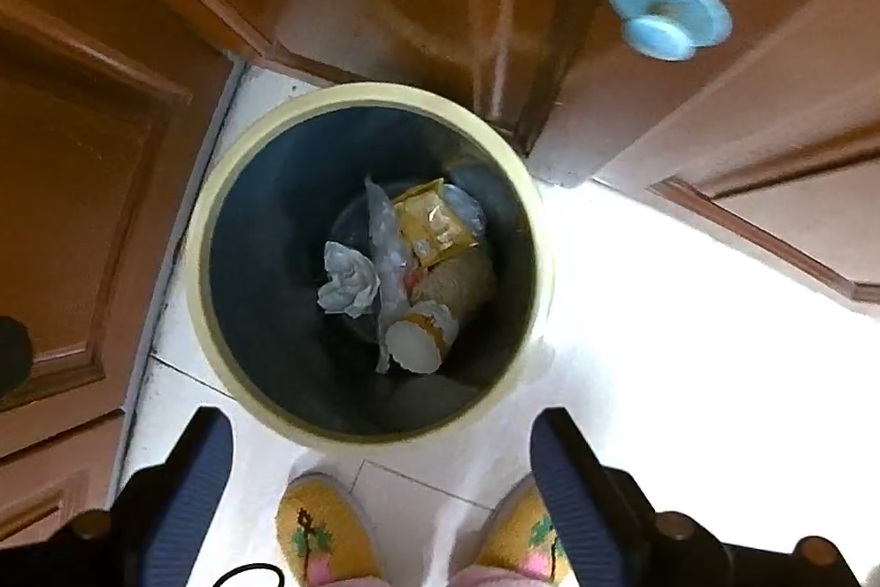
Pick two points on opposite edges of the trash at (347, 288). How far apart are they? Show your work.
Actual span ≈ 6.7 cm
Endpoints: (344, 313), (354, 249)
Span in the image = √((354 - 344)² + (313 - 249)²) = 65 px
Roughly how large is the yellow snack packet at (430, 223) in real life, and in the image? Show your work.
Actual span ≈ 7.5 cm
Endpoints: (411, 189), (449, 256)
Span in the image = √((449 - 411)² + (256 - 189)²) = 77 px
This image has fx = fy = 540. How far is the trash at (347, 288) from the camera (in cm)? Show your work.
Distance from the camera = focal length × actual span / span in the image = 540 × 6.7 / 65 = 55.7 cm
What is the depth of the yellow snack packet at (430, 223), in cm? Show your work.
Distance from the camera = focal length × actual span / span in the image = 540 × 7.5 / 77 = 52.6 cm
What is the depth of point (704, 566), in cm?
6.3
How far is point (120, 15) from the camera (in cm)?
35.4
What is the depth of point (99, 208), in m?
0.43
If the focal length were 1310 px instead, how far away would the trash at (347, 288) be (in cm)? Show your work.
Distance from the camera = focal length × actual span / span in the image = 1310 × 6.7 / 65 = 135.0 cm
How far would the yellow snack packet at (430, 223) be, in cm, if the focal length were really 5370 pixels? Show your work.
Distance from the camera = focal length × actual span / span in the image = 5370 × 7.5 / 77 = 523.1 cm
